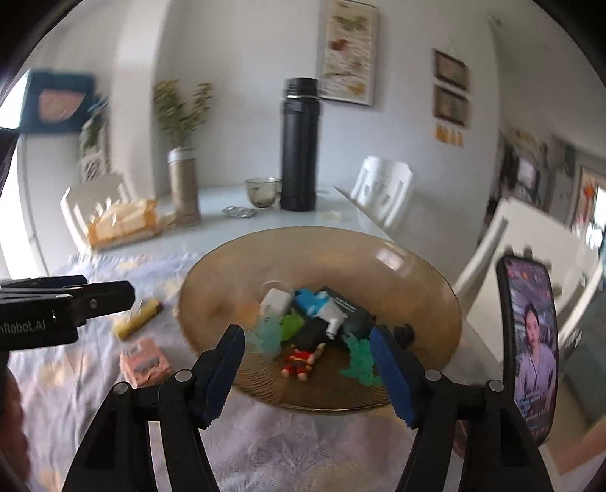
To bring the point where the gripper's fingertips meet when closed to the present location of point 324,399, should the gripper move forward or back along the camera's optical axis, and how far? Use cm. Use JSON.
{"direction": "forward", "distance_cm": 3.7}

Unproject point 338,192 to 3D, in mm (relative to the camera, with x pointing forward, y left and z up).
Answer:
(927, -136, 318)

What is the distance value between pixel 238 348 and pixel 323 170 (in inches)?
41.85

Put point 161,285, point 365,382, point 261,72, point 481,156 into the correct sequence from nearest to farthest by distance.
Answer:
point 365,382, point 161,285, point 261,72, point 481,156

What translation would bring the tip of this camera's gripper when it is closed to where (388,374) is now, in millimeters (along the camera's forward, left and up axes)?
(-42, -34, -8)

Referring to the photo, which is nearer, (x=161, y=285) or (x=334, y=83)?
(x=161, y=285)

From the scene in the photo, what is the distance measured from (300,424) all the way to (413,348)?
0.413 feet

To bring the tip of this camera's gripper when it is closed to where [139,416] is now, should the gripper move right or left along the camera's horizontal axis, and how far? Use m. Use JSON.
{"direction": "left", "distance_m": 0.061}

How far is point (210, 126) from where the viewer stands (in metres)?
0.835

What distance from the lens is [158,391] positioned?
0.066 meters

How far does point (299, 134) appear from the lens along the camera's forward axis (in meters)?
0.528

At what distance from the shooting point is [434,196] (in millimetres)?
1143

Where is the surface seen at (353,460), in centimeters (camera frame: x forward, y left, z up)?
(12.9, -3.7, -14.5)

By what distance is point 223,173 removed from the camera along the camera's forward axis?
969mm

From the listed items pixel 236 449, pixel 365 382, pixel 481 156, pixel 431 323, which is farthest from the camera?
pixel 481 156

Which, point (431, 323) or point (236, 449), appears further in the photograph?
point (431, 323)

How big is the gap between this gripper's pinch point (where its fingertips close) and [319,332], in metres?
0.090

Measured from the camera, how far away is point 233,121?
846 millimetres

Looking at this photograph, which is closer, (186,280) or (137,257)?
(186,280)

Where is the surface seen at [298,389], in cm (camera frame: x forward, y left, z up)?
(17.6, 0.5, -10.0)

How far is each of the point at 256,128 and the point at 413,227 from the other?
0.991 m

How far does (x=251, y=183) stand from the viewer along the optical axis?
2.058 ft

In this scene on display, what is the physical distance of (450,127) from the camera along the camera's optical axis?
0.931m

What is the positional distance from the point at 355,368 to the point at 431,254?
140.3 centimetres

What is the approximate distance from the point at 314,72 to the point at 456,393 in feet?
3.819

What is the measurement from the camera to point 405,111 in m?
0.894

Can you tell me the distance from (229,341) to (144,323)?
8.74 inches
